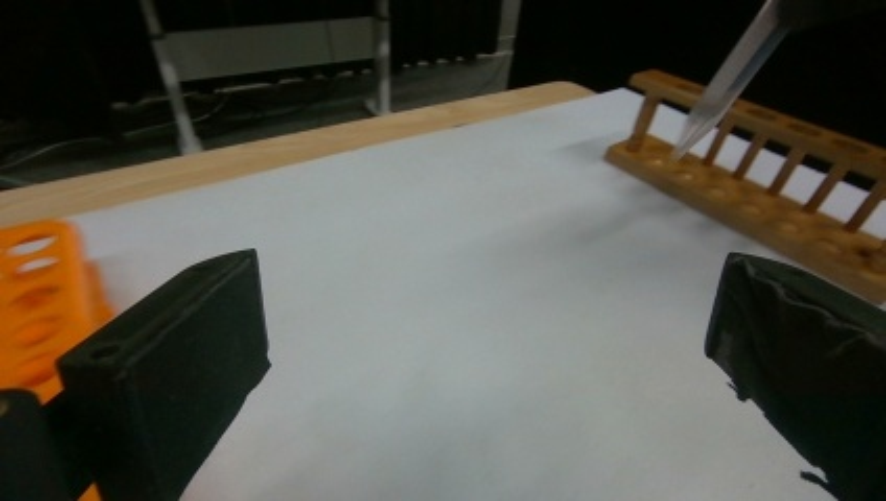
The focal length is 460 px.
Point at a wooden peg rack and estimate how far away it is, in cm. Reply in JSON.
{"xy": [826, 245], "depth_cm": 34.4}
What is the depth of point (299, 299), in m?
0.279
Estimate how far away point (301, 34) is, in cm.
159.2
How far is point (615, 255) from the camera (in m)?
0.336
